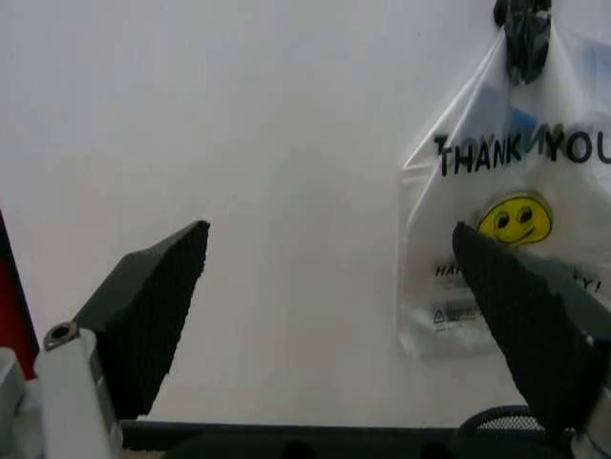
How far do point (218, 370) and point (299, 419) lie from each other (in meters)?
0.163

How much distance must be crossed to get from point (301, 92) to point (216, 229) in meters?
0.204

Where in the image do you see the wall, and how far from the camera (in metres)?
(329, 234), 0.483 metres

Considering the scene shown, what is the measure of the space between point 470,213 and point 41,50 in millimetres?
635

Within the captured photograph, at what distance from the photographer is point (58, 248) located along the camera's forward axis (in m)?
0.510

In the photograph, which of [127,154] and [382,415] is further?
[382,415]

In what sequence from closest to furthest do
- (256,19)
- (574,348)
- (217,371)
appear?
1. (574,348)
2. (256,19)
3. (217,371)

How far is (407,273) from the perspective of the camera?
480mm

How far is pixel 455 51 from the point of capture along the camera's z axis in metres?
0.412

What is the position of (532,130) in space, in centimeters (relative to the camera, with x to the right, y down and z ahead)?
(31.1, -10.6, 41.9)

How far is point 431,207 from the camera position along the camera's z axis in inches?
16.93

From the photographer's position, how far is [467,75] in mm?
417

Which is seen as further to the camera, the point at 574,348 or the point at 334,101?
the point at 334,101

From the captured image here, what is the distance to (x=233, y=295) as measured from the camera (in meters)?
0.517

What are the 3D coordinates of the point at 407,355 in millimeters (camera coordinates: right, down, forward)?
(176, 155, 528)

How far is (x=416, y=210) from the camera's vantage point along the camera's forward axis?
1.434ft

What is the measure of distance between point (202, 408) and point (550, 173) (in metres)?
0.623

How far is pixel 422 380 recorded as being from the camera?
54.1 cm
